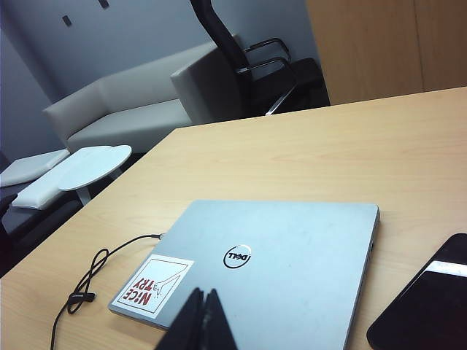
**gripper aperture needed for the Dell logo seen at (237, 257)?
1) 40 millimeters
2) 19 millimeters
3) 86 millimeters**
1

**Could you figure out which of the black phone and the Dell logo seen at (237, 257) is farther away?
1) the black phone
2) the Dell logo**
2

